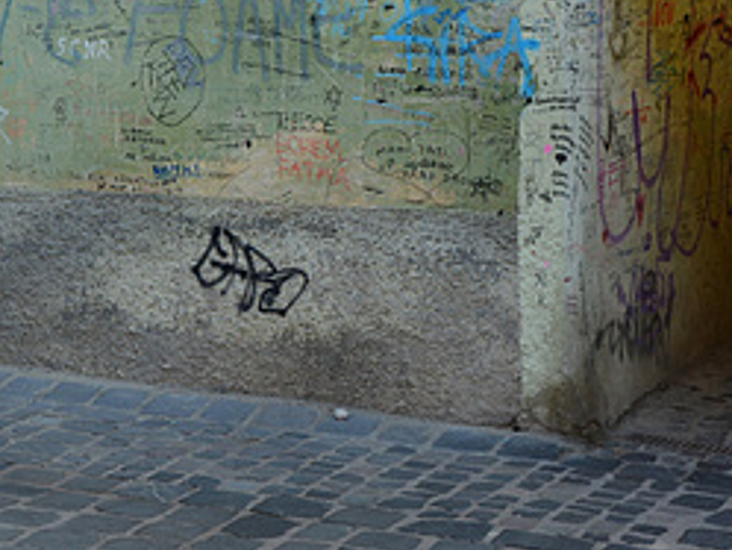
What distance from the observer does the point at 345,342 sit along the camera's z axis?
864 cm

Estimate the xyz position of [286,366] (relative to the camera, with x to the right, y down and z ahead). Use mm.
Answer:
(-373, 427, 8771)

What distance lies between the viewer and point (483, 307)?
840 cm

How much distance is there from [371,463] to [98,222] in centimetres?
200

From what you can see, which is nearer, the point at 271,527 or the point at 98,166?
the point at 271,527

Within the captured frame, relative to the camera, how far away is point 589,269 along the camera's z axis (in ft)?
27.6

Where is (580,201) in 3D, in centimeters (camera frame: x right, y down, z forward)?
(93, -32, 827)

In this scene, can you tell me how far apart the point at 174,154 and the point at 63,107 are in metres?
0.64

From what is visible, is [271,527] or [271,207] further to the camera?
[271,207]

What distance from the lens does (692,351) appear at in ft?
32.4

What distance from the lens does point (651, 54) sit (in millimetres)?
8949

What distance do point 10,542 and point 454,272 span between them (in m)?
2.64

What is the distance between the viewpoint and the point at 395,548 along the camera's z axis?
676cm

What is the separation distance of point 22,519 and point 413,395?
224 cm

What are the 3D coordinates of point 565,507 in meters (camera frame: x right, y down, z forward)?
(0.77, 0.90, 7.37)

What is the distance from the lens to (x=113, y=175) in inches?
354

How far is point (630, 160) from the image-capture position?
8819mm

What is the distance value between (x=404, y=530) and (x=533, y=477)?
976 millimetres

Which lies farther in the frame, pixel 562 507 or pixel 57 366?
pixel 57 366

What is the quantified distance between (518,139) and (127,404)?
2.21 meters

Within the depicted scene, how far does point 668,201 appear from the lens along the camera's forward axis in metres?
9.38
